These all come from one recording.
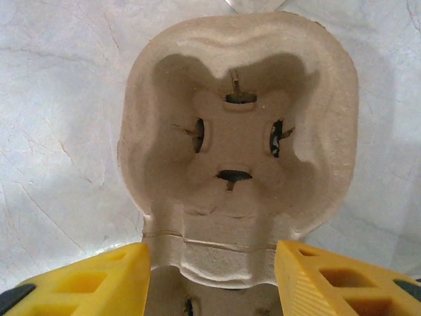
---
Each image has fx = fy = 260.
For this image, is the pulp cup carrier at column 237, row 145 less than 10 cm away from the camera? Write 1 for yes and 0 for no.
0

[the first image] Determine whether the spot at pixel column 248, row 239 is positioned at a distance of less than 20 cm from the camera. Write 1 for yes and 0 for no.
1

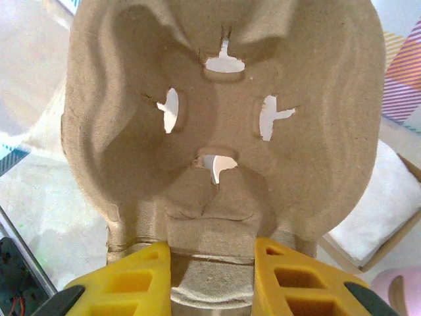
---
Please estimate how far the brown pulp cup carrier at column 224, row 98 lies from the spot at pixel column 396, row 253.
49.0 cm

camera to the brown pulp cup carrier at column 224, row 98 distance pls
13.2 cm

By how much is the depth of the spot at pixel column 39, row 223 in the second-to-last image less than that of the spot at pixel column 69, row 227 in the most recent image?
31.8 cm

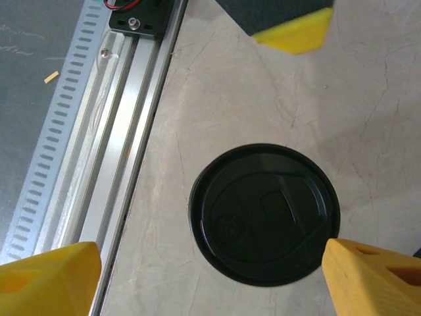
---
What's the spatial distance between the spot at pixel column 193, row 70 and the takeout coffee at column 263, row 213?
20.7 cm

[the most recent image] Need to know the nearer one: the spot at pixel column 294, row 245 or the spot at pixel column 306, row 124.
the spot at pixel column 294, row 245

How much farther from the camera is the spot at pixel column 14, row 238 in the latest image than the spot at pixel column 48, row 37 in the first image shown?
6.0 cm

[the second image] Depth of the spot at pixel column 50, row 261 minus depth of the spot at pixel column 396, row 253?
6.8 cm

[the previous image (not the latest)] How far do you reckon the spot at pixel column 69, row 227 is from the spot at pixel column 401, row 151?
71.7 cm

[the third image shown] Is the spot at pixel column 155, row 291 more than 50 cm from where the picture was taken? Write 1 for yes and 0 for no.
0

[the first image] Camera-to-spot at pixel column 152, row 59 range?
13.2 cm

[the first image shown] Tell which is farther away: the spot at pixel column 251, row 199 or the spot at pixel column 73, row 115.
the spot at pixel column 73, row 115

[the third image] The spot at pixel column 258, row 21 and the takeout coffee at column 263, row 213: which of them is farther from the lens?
the takeout coffee at column 263, row 213

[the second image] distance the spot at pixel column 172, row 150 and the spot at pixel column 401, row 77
58.1 cm

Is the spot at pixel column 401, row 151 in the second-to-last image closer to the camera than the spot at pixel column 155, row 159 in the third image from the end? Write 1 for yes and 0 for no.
0

